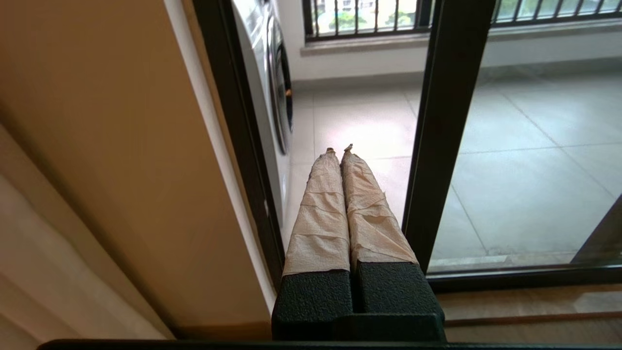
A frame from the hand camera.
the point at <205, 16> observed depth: 18.1in
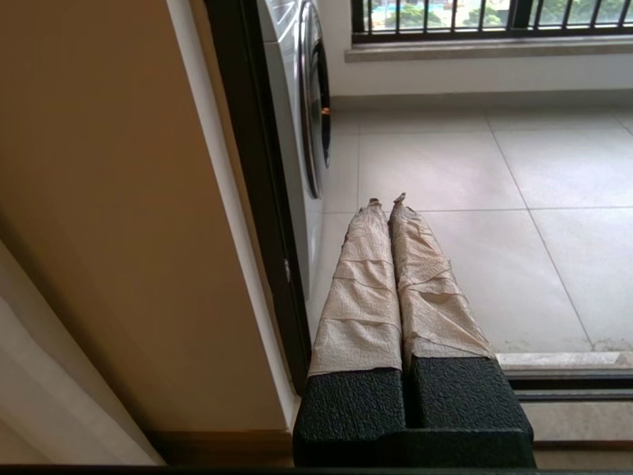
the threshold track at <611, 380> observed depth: 37.7in
